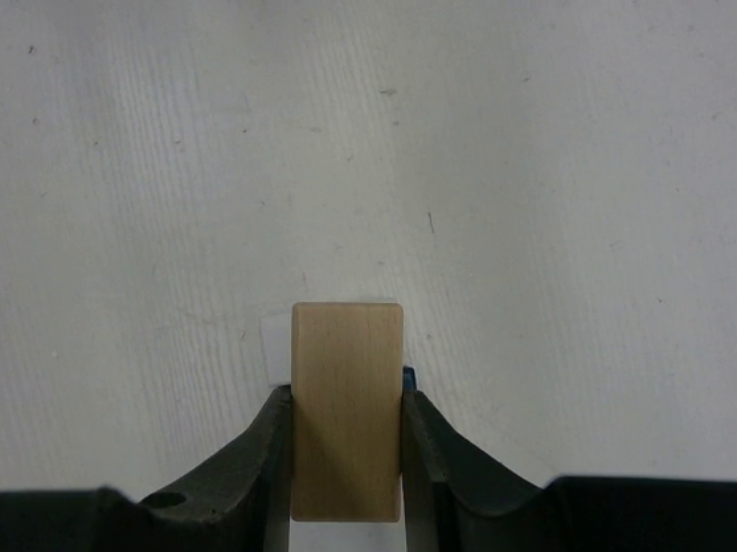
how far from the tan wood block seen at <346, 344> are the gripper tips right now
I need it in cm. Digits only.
1.9

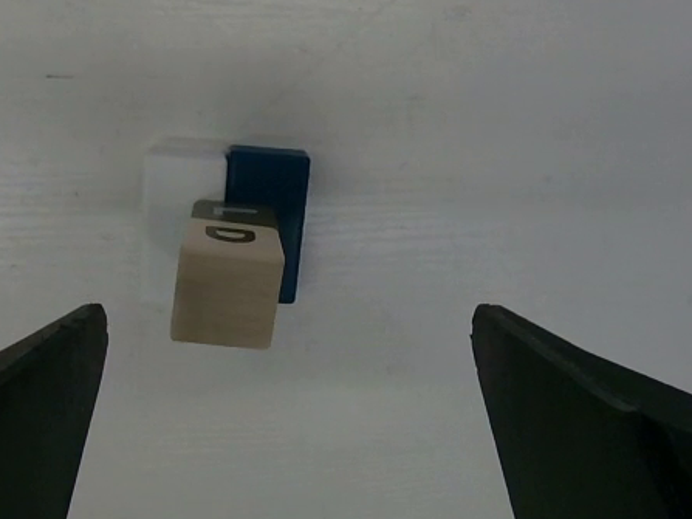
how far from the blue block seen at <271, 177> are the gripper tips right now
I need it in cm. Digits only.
8.1

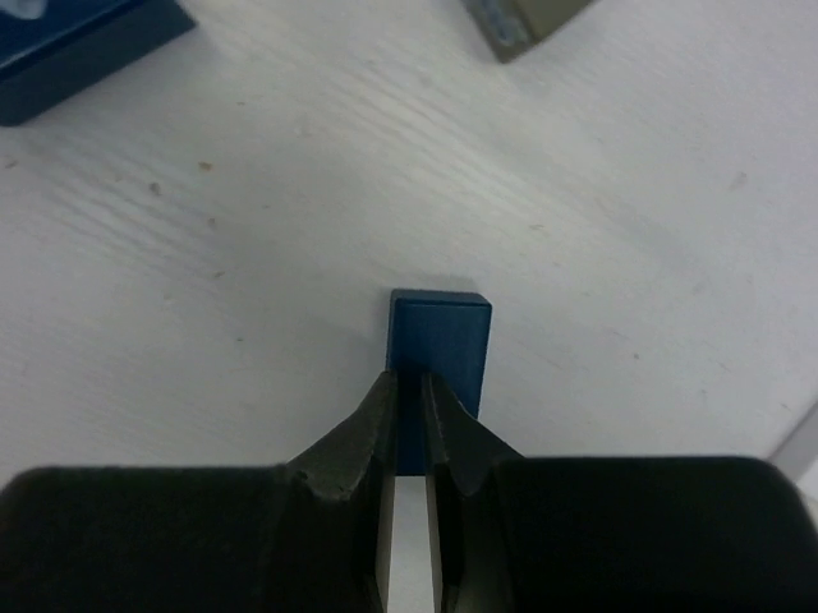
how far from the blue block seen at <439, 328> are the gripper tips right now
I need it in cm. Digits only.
1.5

